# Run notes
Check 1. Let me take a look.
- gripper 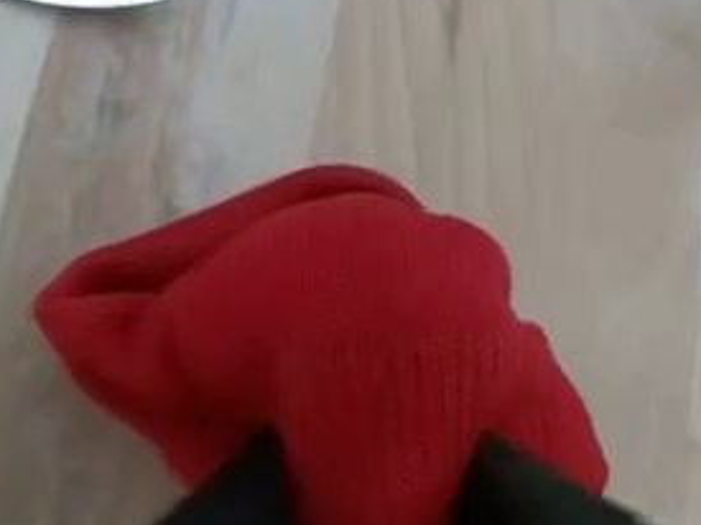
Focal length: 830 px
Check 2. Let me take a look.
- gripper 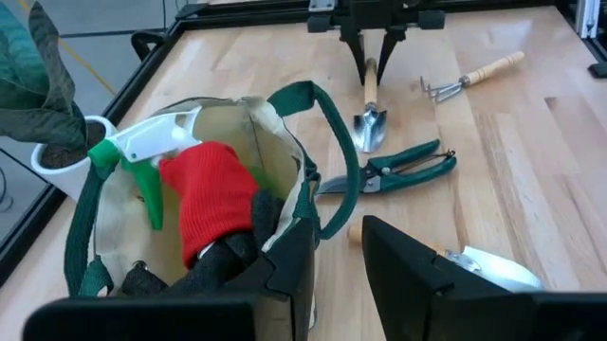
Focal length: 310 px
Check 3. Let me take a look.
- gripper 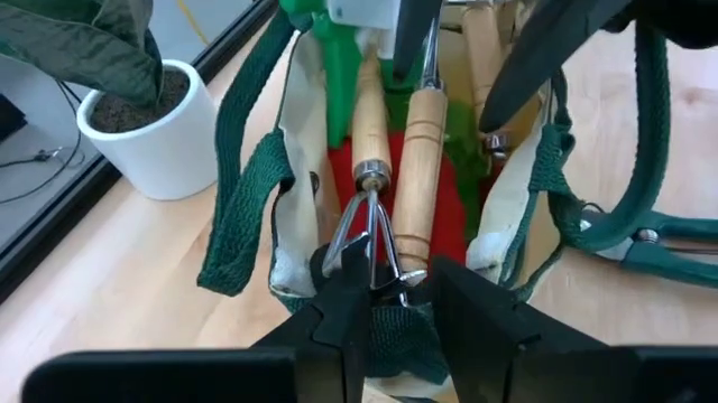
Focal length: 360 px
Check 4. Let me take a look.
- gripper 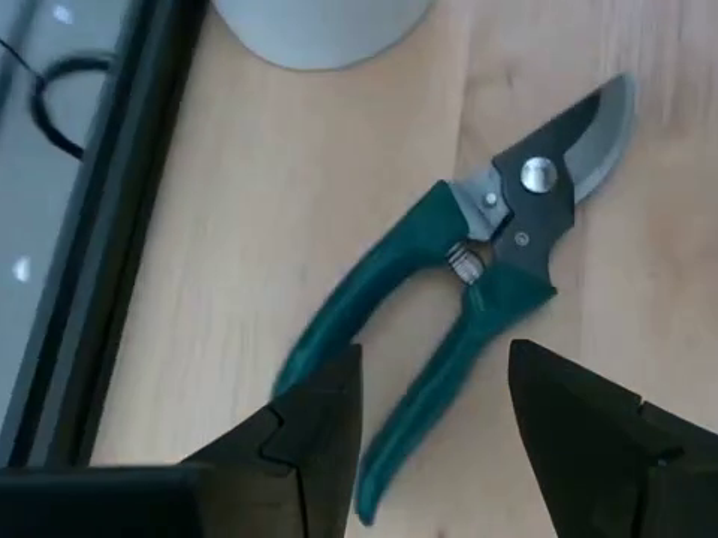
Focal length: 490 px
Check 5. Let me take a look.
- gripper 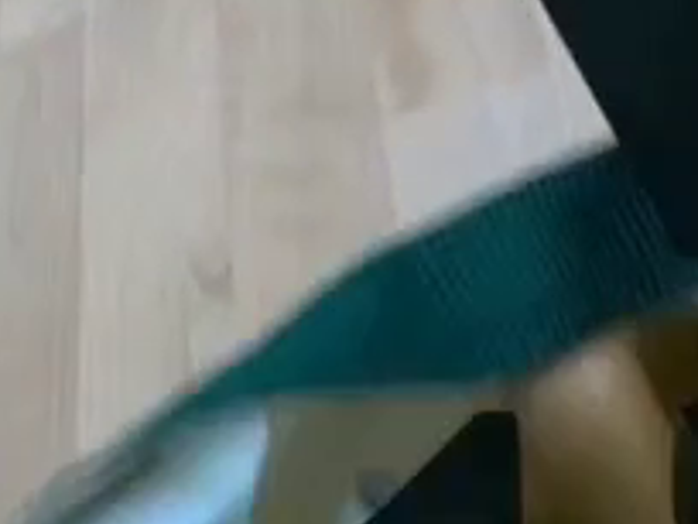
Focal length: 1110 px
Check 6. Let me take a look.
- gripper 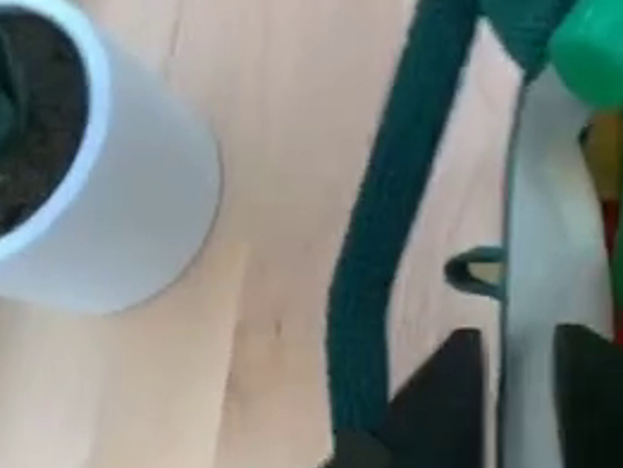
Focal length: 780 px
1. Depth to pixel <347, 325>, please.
Maybe 13.1 centimeters.
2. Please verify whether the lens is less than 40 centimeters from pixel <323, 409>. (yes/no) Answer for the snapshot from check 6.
yes
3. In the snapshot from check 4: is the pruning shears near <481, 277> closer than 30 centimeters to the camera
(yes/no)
yes
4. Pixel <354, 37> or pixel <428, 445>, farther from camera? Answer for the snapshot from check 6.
The more distant is pixel <354, 37>.
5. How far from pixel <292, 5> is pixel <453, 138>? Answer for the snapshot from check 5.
Best guess: 7.4 centimeters.
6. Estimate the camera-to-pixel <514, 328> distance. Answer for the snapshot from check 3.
About 6.2 centimeters from the camera.
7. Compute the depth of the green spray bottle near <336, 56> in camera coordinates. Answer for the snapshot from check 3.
It's about 14.6 centimeters away.
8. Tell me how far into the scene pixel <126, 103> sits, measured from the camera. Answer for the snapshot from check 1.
Depth: 12.5 centimeters.
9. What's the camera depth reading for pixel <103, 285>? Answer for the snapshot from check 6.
27.6 centimeters, roughly.
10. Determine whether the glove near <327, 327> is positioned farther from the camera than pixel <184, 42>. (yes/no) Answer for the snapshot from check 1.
no
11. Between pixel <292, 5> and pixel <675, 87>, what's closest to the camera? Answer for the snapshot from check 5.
Going with pixel <675, 87>.
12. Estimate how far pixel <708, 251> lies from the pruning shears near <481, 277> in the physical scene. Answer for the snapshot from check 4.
Roughly 7.3 centimeters.
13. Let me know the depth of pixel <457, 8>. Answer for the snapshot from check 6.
Maybe 12.2 centimeters.
